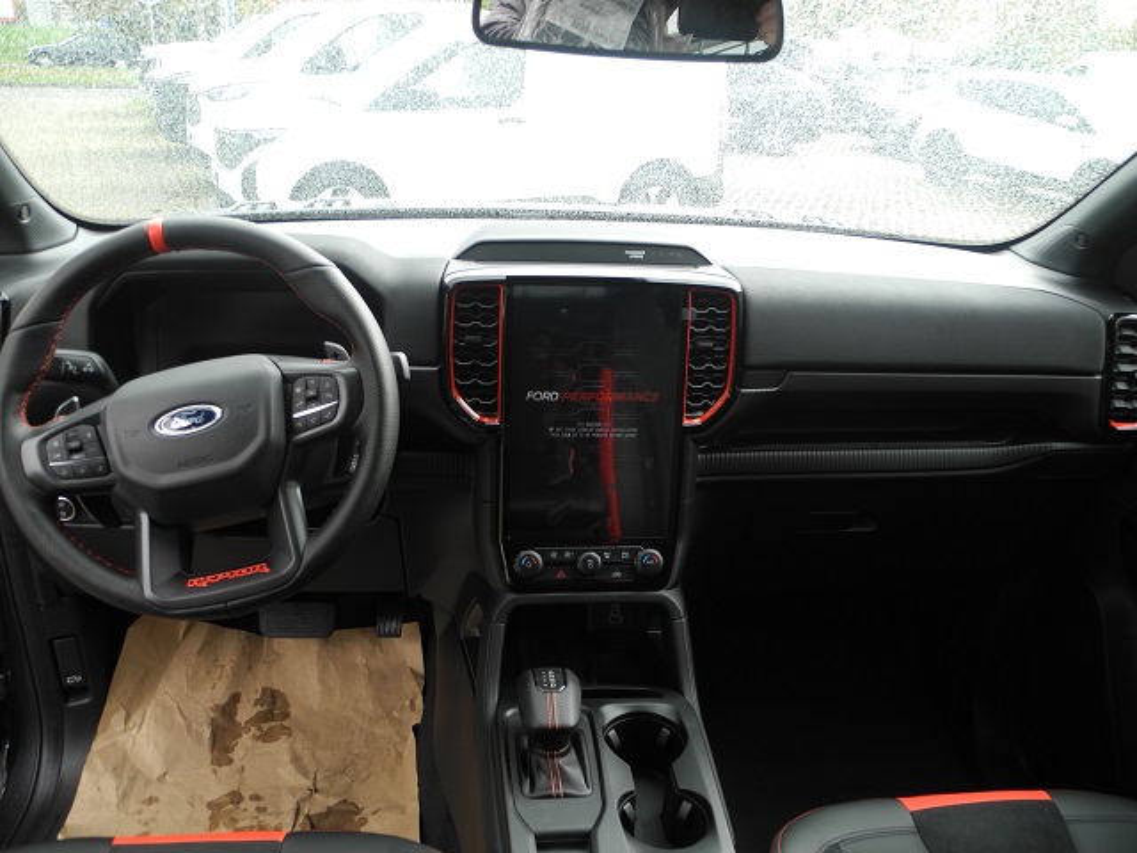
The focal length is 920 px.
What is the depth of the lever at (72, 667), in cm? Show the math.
Endpoints: (64, 637), (76, 691)
Real span ~ 7.0 cm
Span in pixels = sqrt((76 - 64)**2 + (691 - 637)**2) = 55 px
Distance from the camera = focal length * real span / span in pixels = 920 * 7.0 / 55 = 117.1 cm
